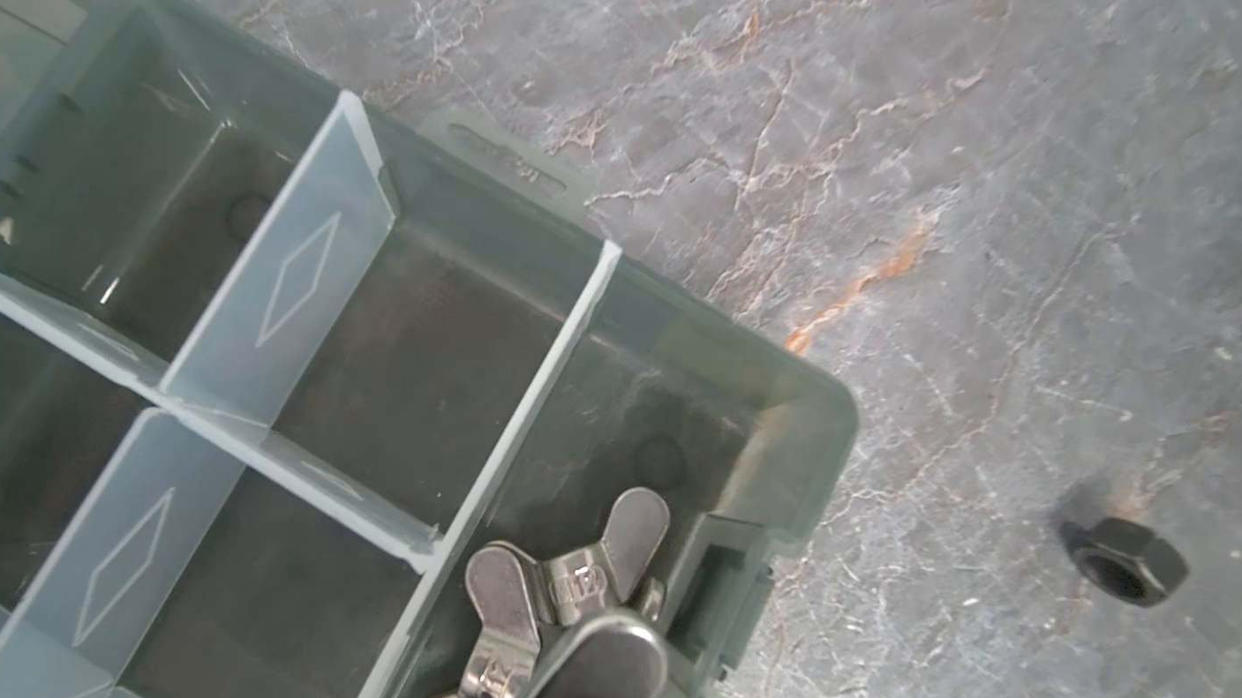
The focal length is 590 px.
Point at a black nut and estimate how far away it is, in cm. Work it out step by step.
Pixel: (1120, 554)
Edge pixels: (1101, 589), (1144, 526)
Size in pixels = √((1144 - 1101)² + (589 - 526)²) = 76 px
Real size ≈ 2.2 cm
Distance from the camera = focal length × real size / size in pixels = 590 × 2.2 / 76 = 17.1 cm
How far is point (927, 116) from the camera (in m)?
0.198
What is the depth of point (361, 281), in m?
0.177
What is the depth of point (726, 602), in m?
0.132
